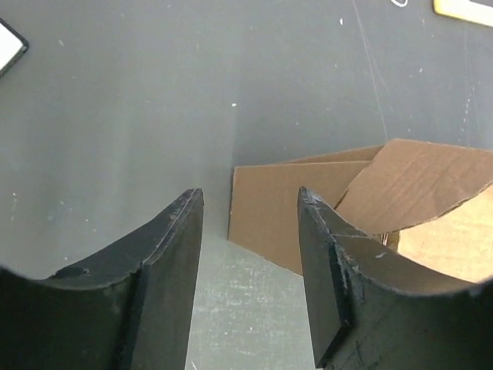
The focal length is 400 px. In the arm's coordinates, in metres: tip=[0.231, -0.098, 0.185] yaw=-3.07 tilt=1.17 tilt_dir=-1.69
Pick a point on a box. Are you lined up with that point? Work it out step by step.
Box: pixel (474, 213)
Spot straight below the gripper: (157, 224)
Error right in the image ≈ 0.101 m
Error up in the image ≈ -0.003 m
Image right, in the arm's axes = (cos(yaw), sin(yaw)) = (cos(-3.07), sin(-3.07)) = (-0.997, -0.072)
Image up, in the arm's axes = (-sin(yaw), cos(yaw)) = (0.072, -0.997)
Move = error right × image right + error up × image up = 0.101 × (-0.997, -0.072) + (-0.003) × (0.072, -0.997) = (-0.101, -0.004) m
Target = tip + move = (0.231, -0.098) + (-0.101, -0.004) = (0.130, -0.102) m
Length of the move = √((-0.101)² + (-0.004)²) = 0.101 m
Lined up (within 0.02 m)? 0.101 ≥ 0.02, so no
